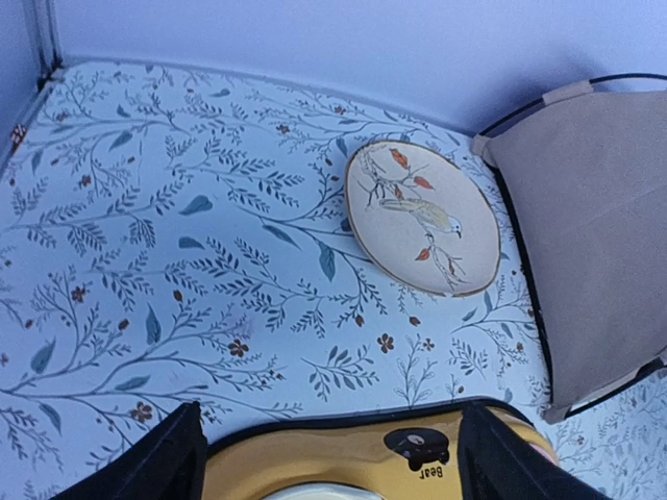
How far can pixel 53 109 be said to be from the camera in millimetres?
300

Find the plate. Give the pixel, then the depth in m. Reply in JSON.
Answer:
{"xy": [422, 218], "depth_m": 0.376}

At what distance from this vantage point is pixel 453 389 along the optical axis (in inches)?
11.88

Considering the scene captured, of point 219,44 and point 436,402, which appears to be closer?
point 436,402

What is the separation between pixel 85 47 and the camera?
35.3 cm

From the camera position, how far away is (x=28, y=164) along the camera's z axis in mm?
263

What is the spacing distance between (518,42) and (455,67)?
0.10 metres

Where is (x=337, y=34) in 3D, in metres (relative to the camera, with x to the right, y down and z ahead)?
(0.009, -0.262, 0.391)

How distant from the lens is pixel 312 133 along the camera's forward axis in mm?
401

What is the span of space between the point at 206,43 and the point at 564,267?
0.51 m

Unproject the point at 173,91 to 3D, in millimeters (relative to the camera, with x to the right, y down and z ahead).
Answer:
(-185, -182, 366)

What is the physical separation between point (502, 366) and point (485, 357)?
0.03m

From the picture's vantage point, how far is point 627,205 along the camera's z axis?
287 mm

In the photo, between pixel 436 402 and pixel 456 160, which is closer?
pixel 436 402

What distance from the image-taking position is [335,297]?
1.017 ft

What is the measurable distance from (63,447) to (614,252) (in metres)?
0.53

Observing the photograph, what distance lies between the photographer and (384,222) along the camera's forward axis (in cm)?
35.6

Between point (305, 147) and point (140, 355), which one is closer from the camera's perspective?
point (140, 355)
